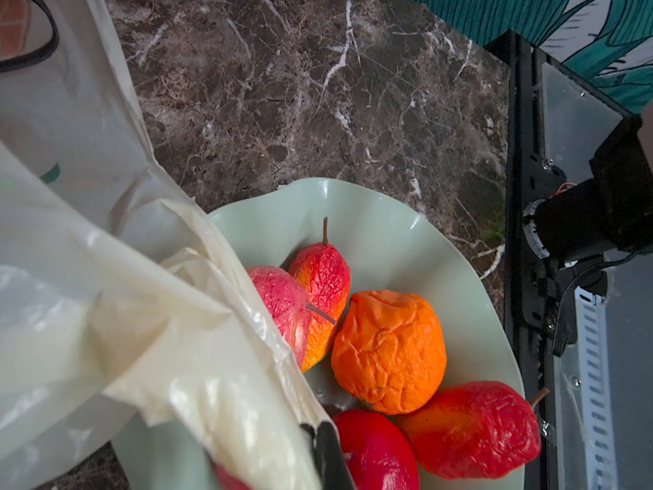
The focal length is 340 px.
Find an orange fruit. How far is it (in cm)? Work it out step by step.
Location: (390, 346)
Edge pixels: (339, 331), (444, 371)
Size in pixels = sqrt((444 - 339)**2 + (371 - 331)**2) = 112 px
Actual size ~ 6.3 cm
Depth = focal length * actual size / size in pixels = 340 * 6.3 / 112 = 19.1 cm
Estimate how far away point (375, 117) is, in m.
0.33
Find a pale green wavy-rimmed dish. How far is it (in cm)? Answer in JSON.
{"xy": [400, 255], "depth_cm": 23.6}
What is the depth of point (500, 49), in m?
0.49
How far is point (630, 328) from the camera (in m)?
0.37
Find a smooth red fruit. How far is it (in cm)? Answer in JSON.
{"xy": [380, 458], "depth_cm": 17.4}
